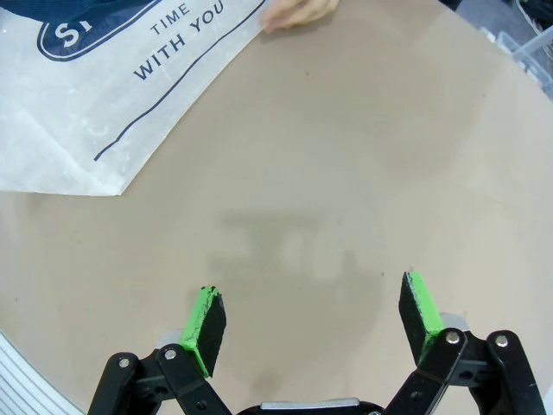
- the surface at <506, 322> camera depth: 25.2 cm
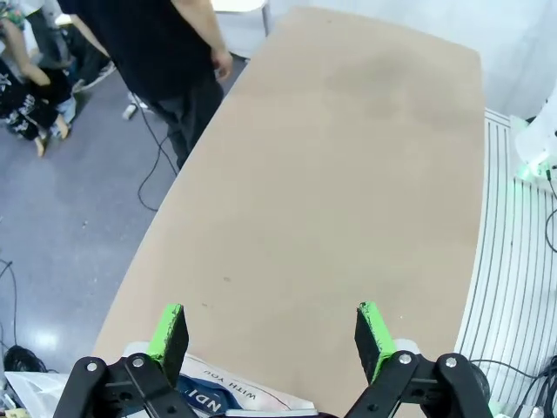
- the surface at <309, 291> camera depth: 50.6 cm
